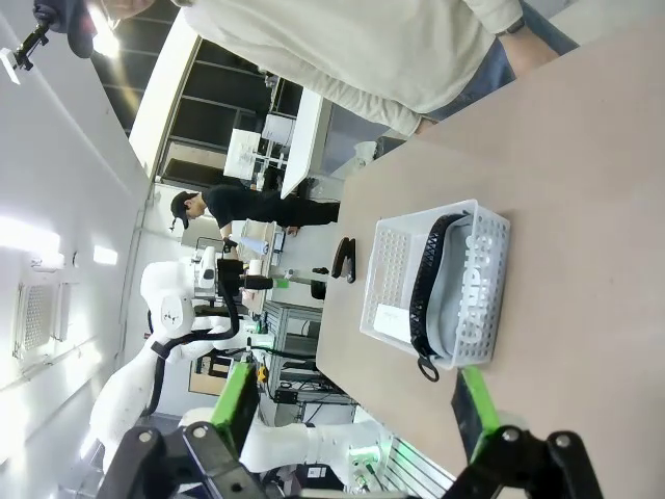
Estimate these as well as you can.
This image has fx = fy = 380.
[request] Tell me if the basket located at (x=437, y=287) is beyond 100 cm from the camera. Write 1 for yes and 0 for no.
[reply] 0
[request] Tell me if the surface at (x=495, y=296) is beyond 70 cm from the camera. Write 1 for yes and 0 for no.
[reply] 0
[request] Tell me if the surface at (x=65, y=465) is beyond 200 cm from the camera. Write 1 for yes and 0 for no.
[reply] 1
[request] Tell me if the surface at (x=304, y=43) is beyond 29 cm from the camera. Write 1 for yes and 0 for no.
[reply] 1
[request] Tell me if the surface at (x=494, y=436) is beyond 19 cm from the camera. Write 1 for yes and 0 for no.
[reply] 0
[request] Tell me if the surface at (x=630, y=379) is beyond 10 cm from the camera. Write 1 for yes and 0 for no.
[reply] 1
